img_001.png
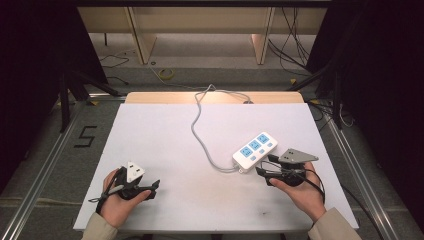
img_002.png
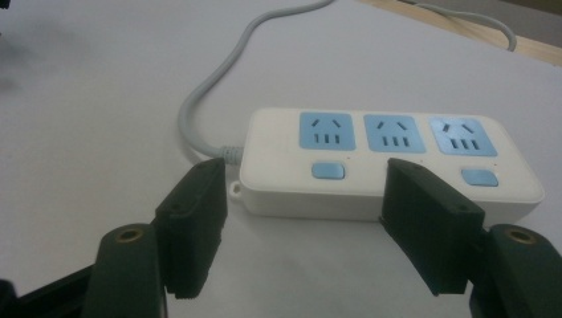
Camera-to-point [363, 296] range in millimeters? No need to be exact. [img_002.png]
149
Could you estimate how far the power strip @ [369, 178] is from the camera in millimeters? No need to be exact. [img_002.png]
160
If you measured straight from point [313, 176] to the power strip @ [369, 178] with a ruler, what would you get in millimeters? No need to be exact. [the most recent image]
31
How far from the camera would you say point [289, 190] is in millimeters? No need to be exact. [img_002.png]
156
